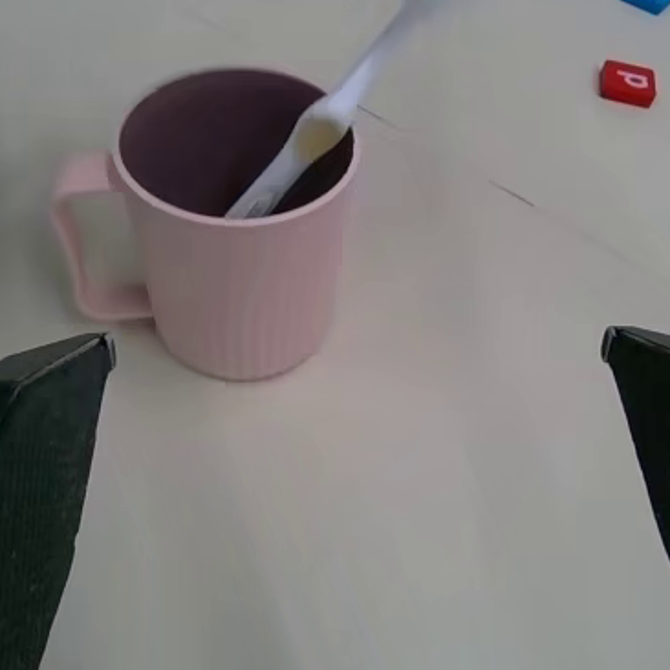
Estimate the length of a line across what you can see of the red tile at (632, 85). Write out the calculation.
Actual size ≈ 3.3 cm
Edge pixels: (600, 78), (655, 90)
Apparent size = √((655 − 600)² + (90 − 78)²) = 56 px
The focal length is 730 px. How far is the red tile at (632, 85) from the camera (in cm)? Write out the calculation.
Distance = focal length × actual size ÷ apparent size = 730 × 3.3 ÷ 56 = 43.0 cm
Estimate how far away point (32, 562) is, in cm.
7.5
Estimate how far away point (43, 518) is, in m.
0.078
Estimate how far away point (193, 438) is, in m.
0.276
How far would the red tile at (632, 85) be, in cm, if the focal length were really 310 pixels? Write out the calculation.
Distance = focal length × actual size ÷ apparent size = 310 × 3.3 ÷ 56 = 18.3 cm
